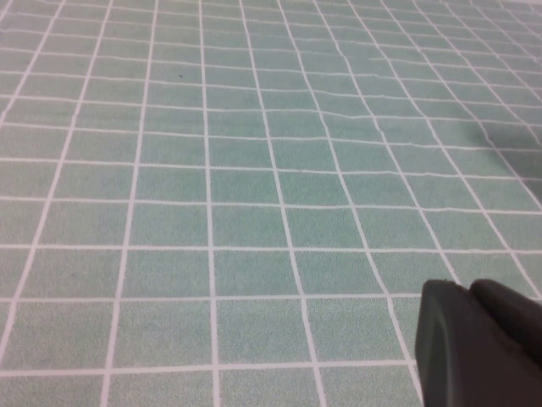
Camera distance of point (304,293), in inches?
Around 10.3 inches.

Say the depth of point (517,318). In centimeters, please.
Around 9.2 centimeters.

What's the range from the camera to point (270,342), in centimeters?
Around 24.0 centimeters.

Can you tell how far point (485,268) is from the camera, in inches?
Around 11.6 inches.

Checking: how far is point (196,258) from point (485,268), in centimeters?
Around 16.5 centimeters.

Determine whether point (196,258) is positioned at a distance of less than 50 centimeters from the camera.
Yep.

